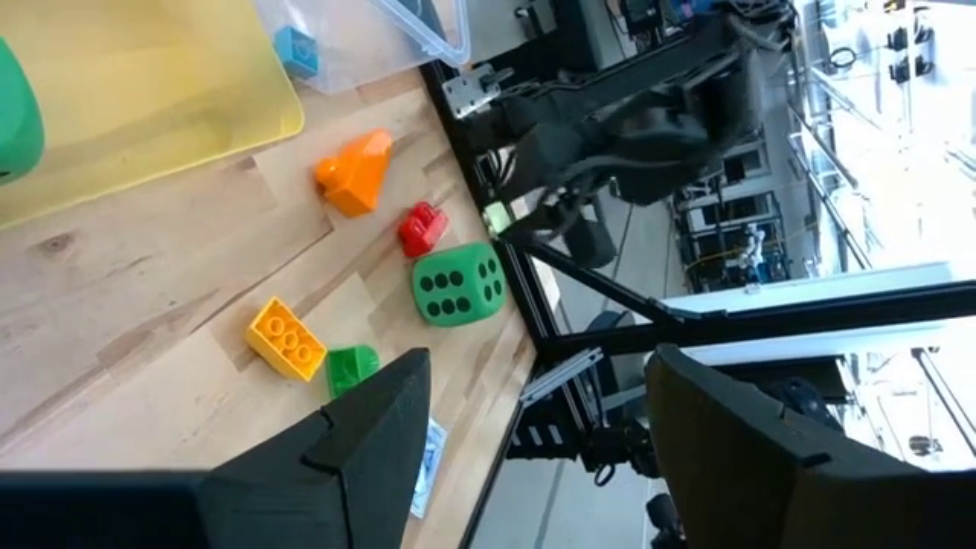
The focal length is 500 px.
- From the viewpoint of someone standing in front of the camera but facing toward the lens, on which side, right or left, does the green block @ [459, 279] sit relative to the yellow block @ [285, 343]?
Options: right | left
- left
- If a crop box centered on the green block @ [459, 279] were slid until it was centered on the blue block @ [296, 46], would it slide left or right?
Options: left | right
- left
- To get the yellow block @ [285, 343] more centred, should the arm rotate the camera a bit right?
Options: yes | no
- no
